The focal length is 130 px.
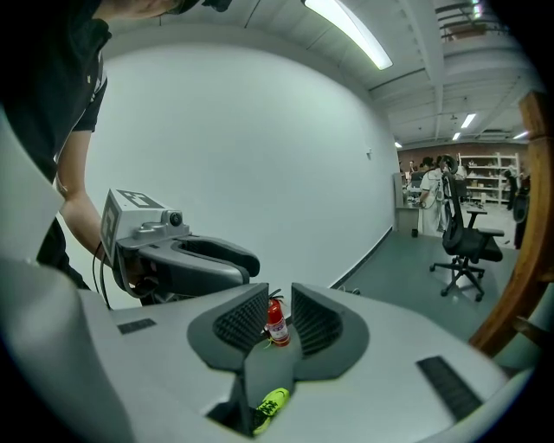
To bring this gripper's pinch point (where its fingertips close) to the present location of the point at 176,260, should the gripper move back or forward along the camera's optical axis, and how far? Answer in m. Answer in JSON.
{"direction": "back", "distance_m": 0.023}

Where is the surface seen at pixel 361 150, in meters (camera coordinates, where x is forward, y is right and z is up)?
(1.185, 0.927, 0.759)

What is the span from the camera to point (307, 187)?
0.85 metres

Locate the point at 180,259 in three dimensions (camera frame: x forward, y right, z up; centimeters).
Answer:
(8.7, -7.6, -3.1)

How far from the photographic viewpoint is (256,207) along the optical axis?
27.20 inches

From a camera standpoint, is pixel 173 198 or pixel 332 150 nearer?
pixel 173 198

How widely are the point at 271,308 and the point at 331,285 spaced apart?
70.5 centimetres

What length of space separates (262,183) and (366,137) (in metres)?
1.54

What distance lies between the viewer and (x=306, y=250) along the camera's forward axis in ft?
2.94

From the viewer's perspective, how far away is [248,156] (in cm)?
63.9

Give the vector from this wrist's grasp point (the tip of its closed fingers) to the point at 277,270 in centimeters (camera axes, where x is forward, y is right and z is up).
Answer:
(68.5, 1.0, -26.5)

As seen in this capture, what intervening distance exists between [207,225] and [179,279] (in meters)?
0.56

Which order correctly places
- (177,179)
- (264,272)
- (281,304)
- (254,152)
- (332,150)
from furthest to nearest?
(332,150) > (281,304) > (264,272) > (254,152) > (177,179)

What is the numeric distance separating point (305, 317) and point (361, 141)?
5.686ft

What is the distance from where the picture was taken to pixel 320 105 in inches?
33.73

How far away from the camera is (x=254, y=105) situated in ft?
2.02

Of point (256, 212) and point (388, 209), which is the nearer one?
point (256, 212)

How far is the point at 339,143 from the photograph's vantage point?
3.245 feet

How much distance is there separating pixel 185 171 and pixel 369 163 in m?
1.76

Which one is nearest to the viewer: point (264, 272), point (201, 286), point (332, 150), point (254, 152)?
point (201, 286)

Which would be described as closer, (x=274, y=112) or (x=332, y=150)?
(x=274, y=112)

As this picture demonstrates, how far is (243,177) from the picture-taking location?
2.101 ft

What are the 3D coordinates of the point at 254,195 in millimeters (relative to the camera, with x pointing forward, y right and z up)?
(679, -117, 128)

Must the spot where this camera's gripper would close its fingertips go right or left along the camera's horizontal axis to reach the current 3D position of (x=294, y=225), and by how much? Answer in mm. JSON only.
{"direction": "right", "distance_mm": 121}

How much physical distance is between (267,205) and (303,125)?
633 mm

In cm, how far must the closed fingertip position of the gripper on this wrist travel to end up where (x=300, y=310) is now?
3.6

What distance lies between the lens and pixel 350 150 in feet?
3.52
